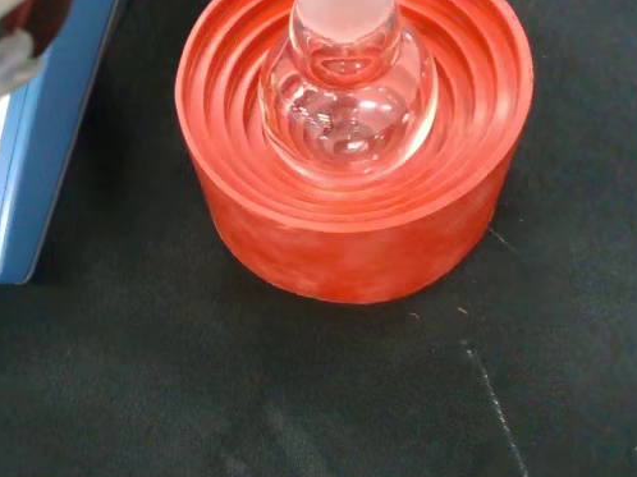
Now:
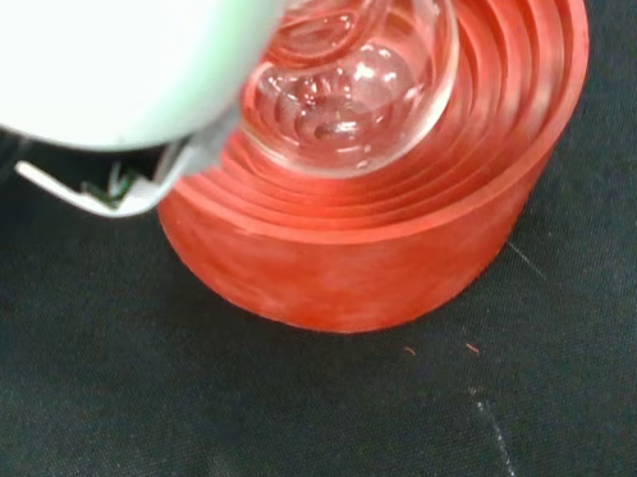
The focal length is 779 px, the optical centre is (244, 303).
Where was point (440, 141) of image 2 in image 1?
[429, 151]
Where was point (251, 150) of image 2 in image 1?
[285, 166]
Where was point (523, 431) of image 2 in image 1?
[504, 371]
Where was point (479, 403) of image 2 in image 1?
[468, 351]
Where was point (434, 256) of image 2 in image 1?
[426, 238]
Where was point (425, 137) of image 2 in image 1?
[417, 149]
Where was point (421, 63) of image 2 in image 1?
[412, 95]
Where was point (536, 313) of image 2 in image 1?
[512, 281]
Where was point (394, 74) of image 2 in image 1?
[390, 105]
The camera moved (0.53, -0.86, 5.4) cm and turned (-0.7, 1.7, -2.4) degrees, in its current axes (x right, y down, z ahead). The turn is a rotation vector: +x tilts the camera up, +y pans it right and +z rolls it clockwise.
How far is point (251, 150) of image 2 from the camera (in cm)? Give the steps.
Match in image 1: (285, 166)
Lens distortion: small
Corrected for the turn = (285, 166) rotated by (0.7, -1.7, 2.4) degrees = (268, 158)
Disparity in x = 268 − 251 = 17 px
Pixels from centre = 268 − 244 = 24 px
Depth = (focal length × move right − pixels from centre × move ahead) / disparity = (779 × 0.53 − 24 × 5.4) / 17 = (412.87 − 129.6) / 17 = 283.27 / 17 = 16.7 cm
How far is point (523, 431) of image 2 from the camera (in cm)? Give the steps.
Match in image 1: (504, 371)
Lens distortion: small
Corrected for the turn = (504, 371) rotated by (0.7, -1.7, 2.4) degrees = (475, 371)
Disparity in y = 371 − 431 = -60 px
Pixels from centre = 371 − 303 = 68 px
Depth = (focal length × move down − pixels from centre × move ahead) / disparity = (779 × (-0.86) − 68 × 5.4) / (-60) = (-669.94 − 367.2) / (-60) = -1037.14 / (-60) = 17.3 cm
